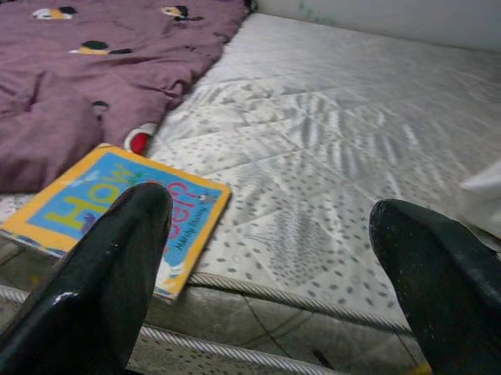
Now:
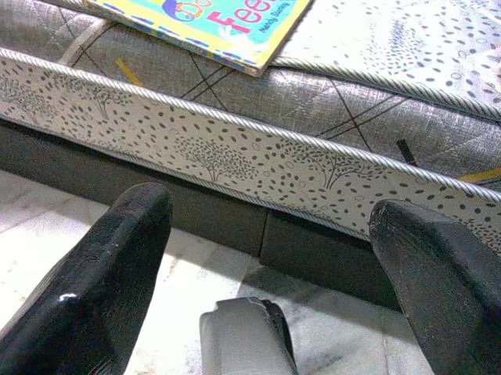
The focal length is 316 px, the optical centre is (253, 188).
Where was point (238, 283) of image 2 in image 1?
out of view
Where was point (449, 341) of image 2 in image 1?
on the gripper
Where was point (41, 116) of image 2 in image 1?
out of view
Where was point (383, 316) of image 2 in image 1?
out of view
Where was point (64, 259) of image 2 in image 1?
on the gripper
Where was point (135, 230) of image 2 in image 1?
on the gripper
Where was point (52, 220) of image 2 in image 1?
out of view
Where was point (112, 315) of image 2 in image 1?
on the gripper
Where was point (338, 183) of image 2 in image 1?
out of view
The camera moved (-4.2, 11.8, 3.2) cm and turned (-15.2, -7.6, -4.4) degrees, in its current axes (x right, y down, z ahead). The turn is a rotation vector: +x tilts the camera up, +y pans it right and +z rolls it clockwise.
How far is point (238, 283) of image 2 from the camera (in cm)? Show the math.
In image 1: out of view, so can't triangulate
Depth ~ 57.2 cm
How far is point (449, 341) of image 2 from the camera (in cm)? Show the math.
In image 1: it moves with the camera, so can't triangulate
Depth ~ 6.4 cm
